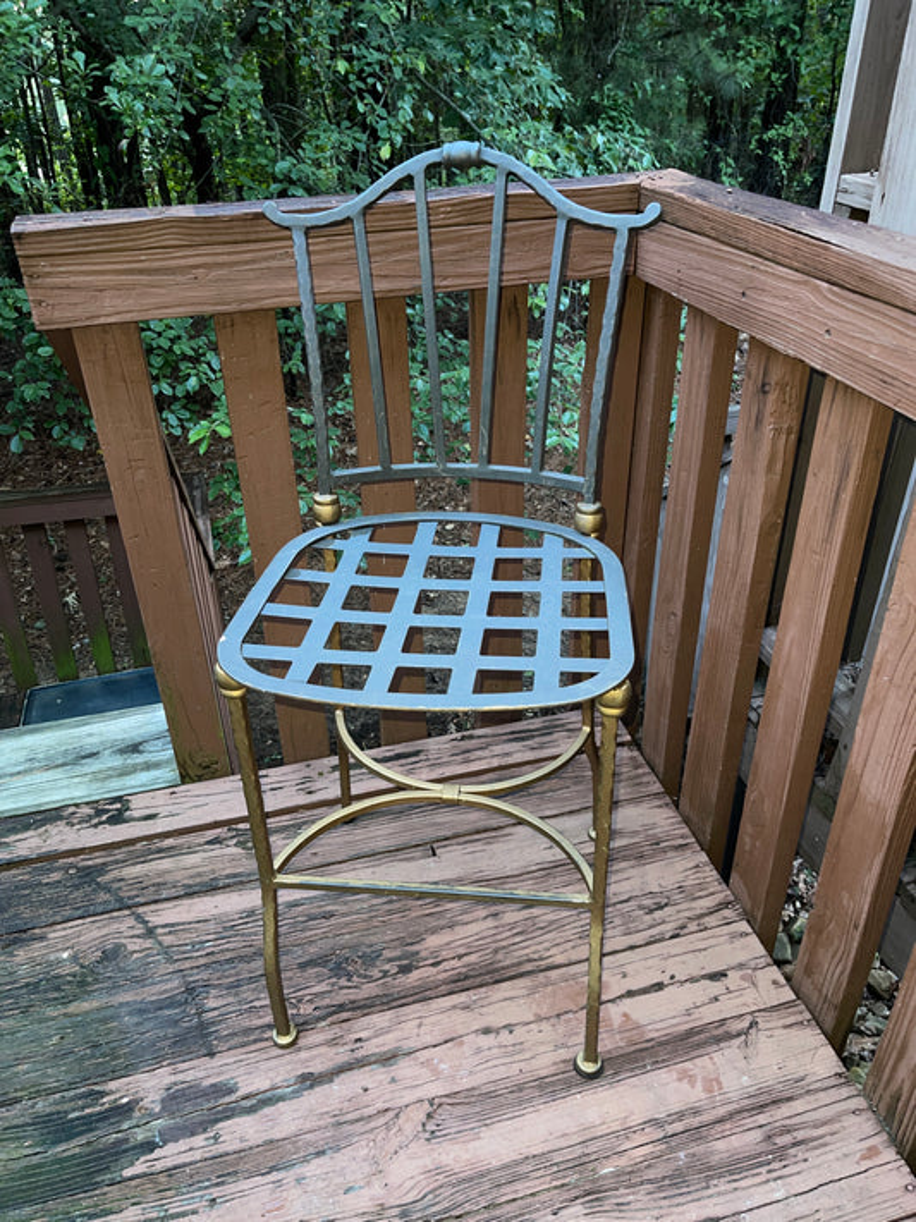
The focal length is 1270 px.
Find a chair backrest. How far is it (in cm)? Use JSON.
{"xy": [492, 325], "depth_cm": 174.5}
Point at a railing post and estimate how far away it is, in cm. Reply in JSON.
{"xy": [153, 543], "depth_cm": 186.6}
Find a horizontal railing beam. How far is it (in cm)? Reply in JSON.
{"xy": [262, 255], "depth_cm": 169.7}
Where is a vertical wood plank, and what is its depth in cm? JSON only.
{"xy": [808, 648], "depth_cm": 157.6}
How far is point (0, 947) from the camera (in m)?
1.775
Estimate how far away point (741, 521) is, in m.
1.714
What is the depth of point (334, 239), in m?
1.707
